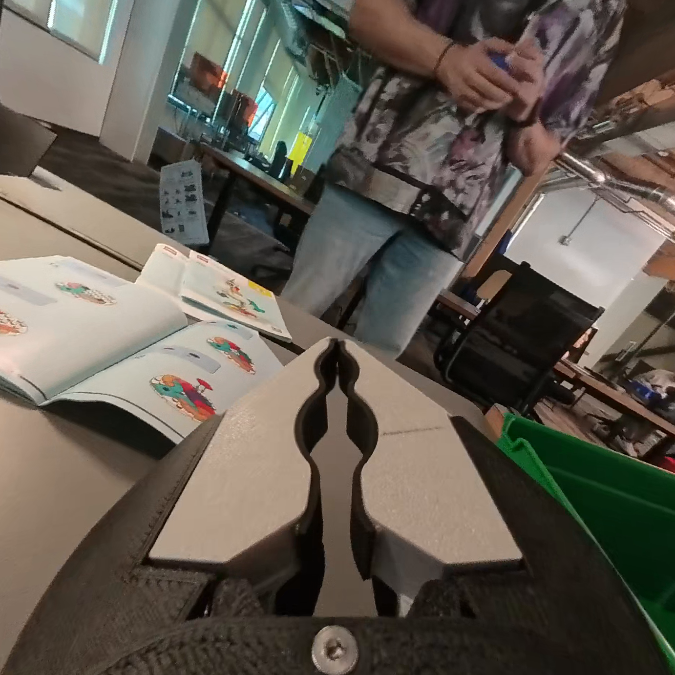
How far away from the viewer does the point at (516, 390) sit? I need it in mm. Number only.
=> 1993
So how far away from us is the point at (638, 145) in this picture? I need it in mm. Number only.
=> 3928
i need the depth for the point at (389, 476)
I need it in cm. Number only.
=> 7.7
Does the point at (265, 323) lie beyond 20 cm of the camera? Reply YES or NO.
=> YES
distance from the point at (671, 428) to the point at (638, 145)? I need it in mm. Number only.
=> 2899
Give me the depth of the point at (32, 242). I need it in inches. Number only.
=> 14.3
